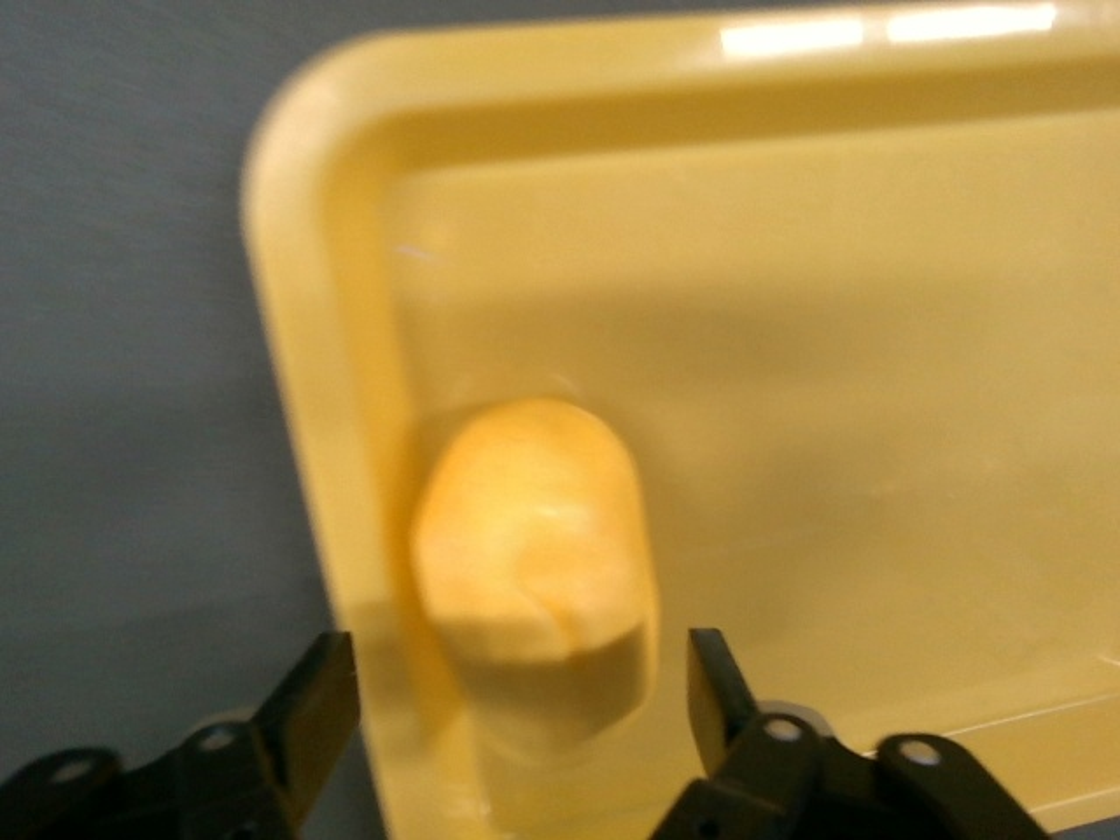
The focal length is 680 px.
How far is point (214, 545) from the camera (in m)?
0.189
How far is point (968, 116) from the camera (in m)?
0.188
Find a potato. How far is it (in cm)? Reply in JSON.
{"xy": [531, 534], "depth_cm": 14.4}
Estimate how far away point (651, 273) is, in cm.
18.5
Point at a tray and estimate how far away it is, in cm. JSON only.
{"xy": [840, 315], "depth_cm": 19.9}
